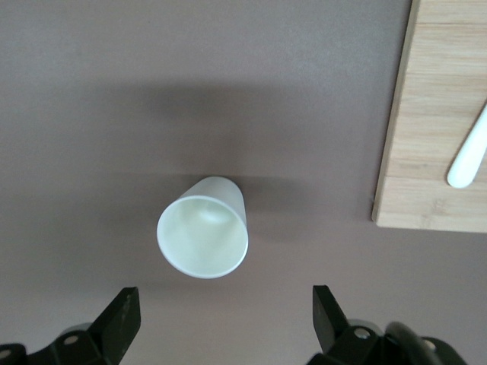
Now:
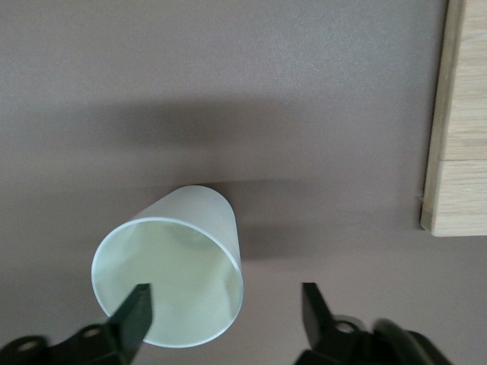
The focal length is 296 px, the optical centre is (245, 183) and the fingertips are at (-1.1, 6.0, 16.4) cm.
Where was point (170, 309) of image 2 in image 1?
[201, 257]
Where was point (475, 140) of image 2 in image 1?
[408, 164]
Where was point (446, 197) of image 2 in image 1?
[387, 200]
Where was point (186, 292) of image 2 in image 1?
[210, 248]
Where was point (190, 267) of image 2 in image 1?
[212, 233]
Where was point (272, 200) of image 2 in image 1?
[270, 191]
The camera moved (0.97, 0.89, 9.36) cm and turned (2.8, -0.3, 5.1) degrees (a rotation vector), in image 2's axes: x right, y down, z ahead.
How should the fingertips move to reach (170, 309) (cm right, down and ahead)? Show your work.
In image 1: (201, 257)
Lens distortion: small
Without the rotation = (201, 257) rotated by (-2.8, 0.3, -5.1) degrees = (209, 276)
Shift in x = 209 − 170 = 39 px
Pixels from centre = 209 − 245 = -36 px
Depth = (focal length × move right − pixels from centre × move ahead) ÷ shift = (296 × 0.97 − (-36) × 9.36) ÷ 39 = (287.12 − (-336.96)) ÷ 39 = 624.08 ÷ 39 = 16.0 cm
Right of the camera = (x − centre x) × depth ÷ focal length = (170 − 245) × 16.0 ÷ 296 = -4.1 cm
Down from the camera = (y − centre y) × depth ÷ focal length = (309 − 183) × 16.0 ÷ 296 = 6.8 cm
From the fingertips = (right, down, depth) − fingertips = (-4.1, 6.8, 16.0) − (-1.1, 6.0, 16.4) = (-3.0, 0.8, -0.4) cm
Between the fingers? maybe
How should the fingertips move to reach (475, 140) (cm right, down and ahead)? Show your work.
In image 1: (408, 164)
Lens distortion: small
Without the rotation = (408, 164) rotated by (-2.8, 0.3, -5.1) degrees = (408, 164)
Shift in x = 408 − 475 = -67 px
Pixels from centre = 408 − 245 = 163 px
Depth = (focal length × move right − pixels from centre × move ahead) ÷ shift = (296 × 0.97 − 163 × 9.36) ÷ (-67) = (287.12 − 1525.68) ÷ (-67) = -1238.56 ÷ (-67) = 18.5 cm
Right of the camera ≈ 14.6 cm
Down from the camera ≈ -2.8 cm
From the fingertips = (right, down, depth) − fingertips = (14.6, -2.8, 18.5) − (-1.1, 6.0, 16.4) = (15.7, -8.8, 2.1) cm
Between the fingers? no
